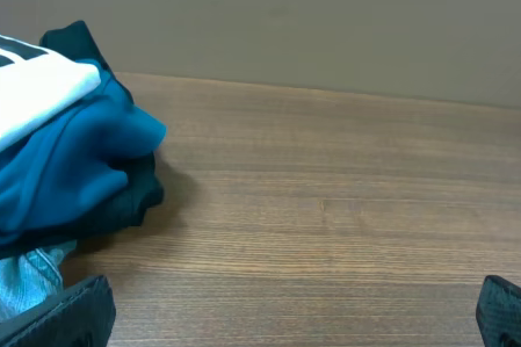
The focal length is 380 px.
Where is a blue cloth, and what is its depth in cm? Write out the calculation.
Position in the image: (49, 178)
Edge pixels: (15, 145), (82, 215)
Apparent size = sqrt((82 - 15)^2 + (215 - 145)^2) = 97 px
True size ≈ 6.2 cm
Depth = focal length * true size / apparent size = 380 * 6.2 / 97 = 24.3 cm
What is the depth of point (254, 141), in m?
0.469
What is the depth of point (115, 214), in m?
0.272
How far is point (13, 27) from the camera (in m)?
0.539
